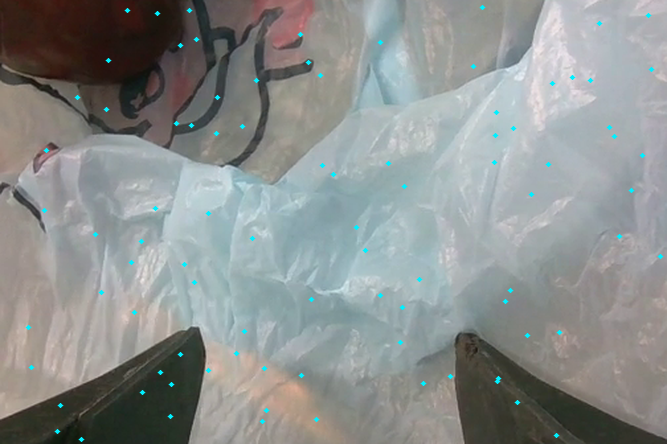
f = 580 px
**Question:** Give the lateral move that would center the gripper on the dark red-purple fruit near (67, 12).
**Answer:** left: 8.2 cm

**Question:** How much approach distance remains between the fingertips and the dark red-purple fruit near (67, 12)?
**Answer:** 9.6 cm

